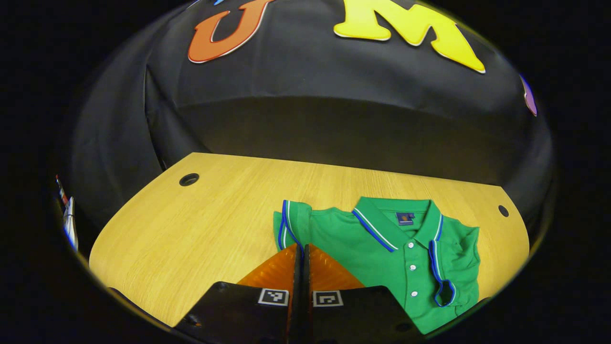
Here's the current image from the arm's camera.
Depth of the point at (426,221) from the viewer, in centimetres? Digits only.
17.3

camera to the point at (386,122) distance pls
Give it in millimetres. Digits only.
233

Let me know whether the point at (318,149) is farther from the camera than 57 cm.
nope

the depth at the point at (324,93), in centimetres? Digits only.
22.5

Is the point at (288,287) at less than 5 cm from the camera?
nope

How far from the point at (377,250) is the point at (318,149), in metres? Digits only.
0.232

